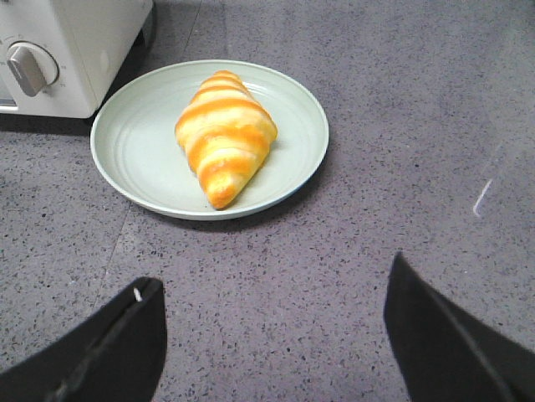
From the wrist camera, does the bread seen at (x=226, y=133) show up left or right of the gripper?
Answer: My answer: left.
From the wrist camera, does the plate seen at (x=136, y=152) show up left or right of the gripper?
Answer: My answer: left.
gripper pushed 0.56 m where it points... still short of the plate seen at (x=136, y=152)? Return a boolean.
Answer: false
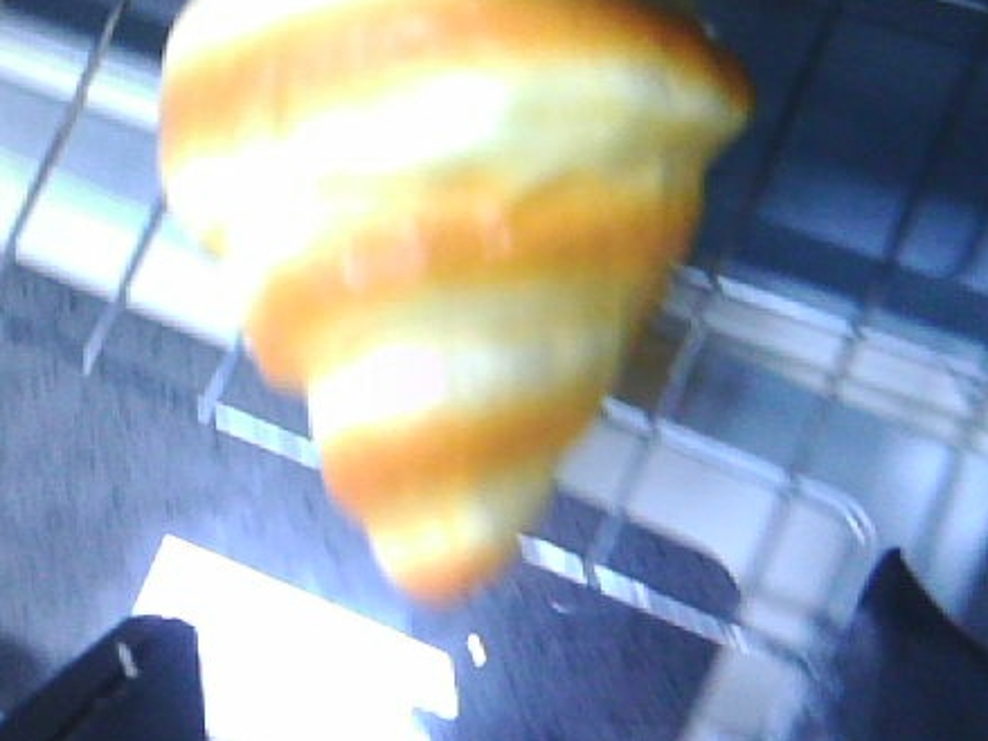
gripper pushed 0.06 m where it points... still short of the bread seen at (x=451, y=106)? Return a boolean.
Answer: false
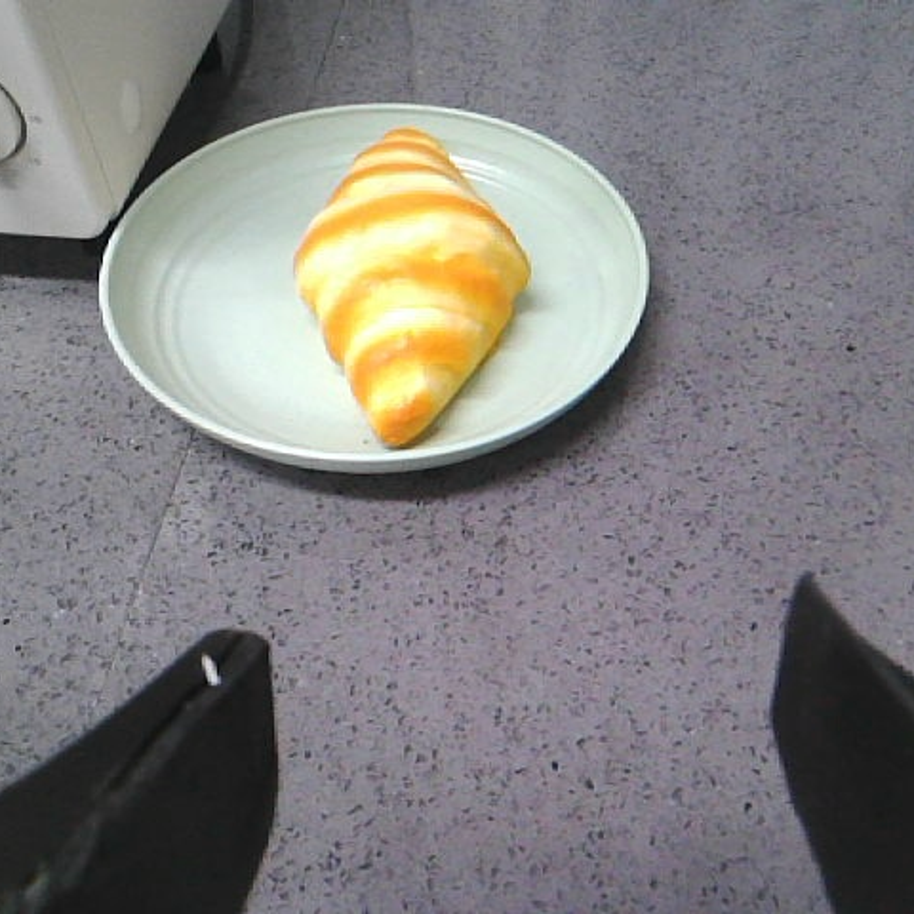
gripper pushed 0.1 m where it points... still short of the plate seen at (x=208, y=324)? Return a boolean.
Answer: true
